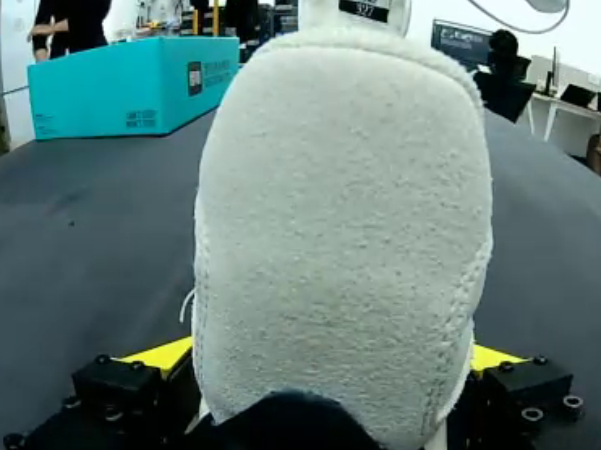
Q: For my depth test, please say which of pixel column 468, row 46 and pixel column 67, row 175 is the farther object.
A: pixel column 468, row 46
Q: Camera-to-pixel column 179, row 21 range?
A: about 8.9 feet
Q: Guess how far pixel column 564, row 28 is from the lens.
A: about 7.3 feet
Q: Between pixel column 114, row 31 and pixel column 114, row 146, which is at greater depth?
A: pixel column 114, row 31
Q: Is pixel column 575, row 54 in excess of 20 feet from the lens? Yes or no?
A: no
